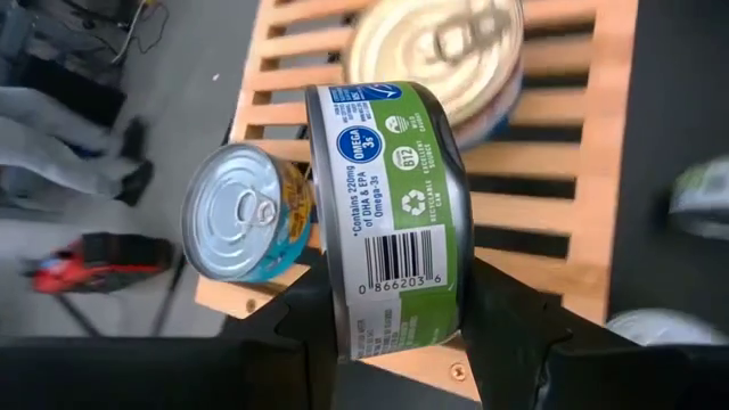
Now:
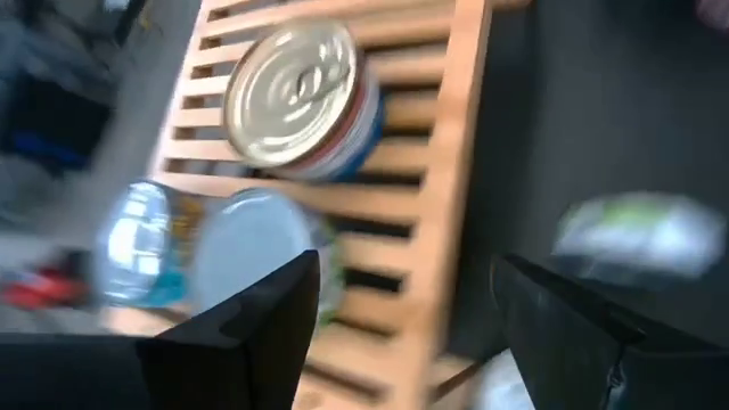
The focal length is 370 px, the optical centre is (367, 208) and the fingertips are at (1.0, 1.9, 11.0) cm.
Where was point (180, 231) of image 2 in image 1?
[288, 197]
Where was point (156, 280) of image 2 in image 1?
[267, 249]
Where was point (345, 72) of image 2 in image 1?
[501, 26]
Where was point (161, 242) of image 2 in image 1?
[271, 207]
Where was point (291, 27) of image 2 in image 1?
out of view
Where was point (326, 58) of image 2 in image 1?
[478, 10]
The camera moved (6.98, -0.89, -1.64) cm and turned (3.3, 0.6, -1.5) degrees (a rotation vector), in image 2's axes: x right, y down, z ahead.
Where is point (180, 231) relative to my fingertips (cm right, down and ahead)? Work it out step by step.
Same point in image 1: (288, 197)
Lens distortion: small
With the camera's turn undone = (288, 197) rotated by (-3.3, -0.6, 1.5) degrees = (284, 216)
Shift in x = 284 - 180 = 104 px
Pixels from centre = 284 - 367 = -83 px
Depth = (focal length * move right - pixels from centre * move ahead) / shift = (370 * 6.98 - (-83) * (-1.64)) / 104 = (2582.6 - 136.12) / 104 = 2446.48 / 104 = 23.5 cm
Right of the camera = (x - centre x) * depth / focal length = (180 - 367) * 23.5 / 370 = -11.9 cm
Down from the camera = (y - centre y) * depth / focal length = (231 - 208) * 23.5 / 370 = 1.5 cm
From the fingertips = (right, down, depth) - fingertips = (-11.9, 1.5, 23.5) - (1.0, 1.9, 11.0) = (-12.9, -0.4, 12.5) cm
Between the fingers? no
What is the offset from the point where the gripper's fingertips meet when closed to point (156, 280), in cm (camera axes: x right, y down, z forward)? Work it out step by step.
Same point in image 1: (267, 249)
Lens distortion: small
With the camera's turn undone = (267, 249) rotated by (-3.3, -0.6, 1.5) degrees = (261, 268)
Shift in x = 261 - 156 = 105 px
Pixels from centre = 261 - 367 = -106 px
Depth = (focal length * move right - pixels from centre * move ahead) / shift = (370 * 6.98 - (-106) * (-1.64)) / 105 = (2582.6 - 173.84) / 105 = 2408.76 / 105 = 22.9 cm
Right of the camera ~ -13.2 cm
Down from the camera ~ 4.5 cm
From the fingertips = (right, down, depth) - fingertips = (-13.2, 4.5, 22.9) - (1.0, 1.9, 11.0) = (-14.2, 2.6, 11.9) cm
Between the fingers? no
